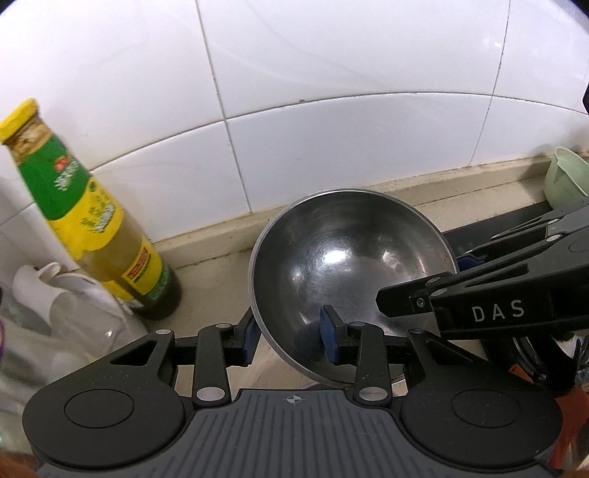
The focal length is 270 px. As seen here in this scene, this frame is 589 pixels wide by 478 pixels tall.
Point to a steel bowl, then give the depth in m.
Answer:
(350, 265), 0.172 m

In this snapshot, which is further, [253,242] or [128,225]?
[253,242]

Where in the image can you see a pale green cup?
[567,177]

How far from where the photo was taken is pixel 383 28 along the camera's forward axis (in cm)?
17.3

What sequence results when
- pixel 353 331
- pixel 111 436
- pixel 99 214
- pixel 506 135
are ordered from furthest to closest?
pixel 506 135 → pixel 99 214 → pixel 353 331 → pixel 111 436

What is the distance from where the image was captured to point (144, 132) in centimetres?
20.0

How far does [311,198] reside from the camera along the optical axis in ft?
0.528

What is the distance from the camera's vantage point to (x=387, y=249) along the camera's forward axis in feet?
0.556

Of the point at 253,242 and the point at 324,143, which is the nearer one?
the point at 324,143

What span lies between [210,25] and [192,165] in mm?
135

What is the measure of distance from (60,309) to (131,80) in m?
0.251

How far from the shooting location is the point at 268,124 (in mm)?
233

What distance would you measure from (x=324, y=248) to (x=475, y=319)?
106 millimetres

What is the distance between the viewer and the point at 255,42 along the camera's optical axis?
16.8 cm

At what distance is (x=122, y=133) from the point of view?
7.56 inches

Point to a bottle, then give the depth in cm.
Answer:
[92, 228], 17.1 cm

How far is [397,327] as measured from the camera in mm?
149

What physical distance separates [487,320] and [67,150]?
26.0 cm

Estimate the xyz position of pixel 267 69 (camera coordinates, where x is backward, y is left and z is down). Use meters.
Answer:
(-0.189, 0.022, -0.148)

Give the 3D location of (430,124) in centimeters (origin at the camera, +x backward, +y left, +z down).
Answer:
(-27.3, -16.0, -14.8)
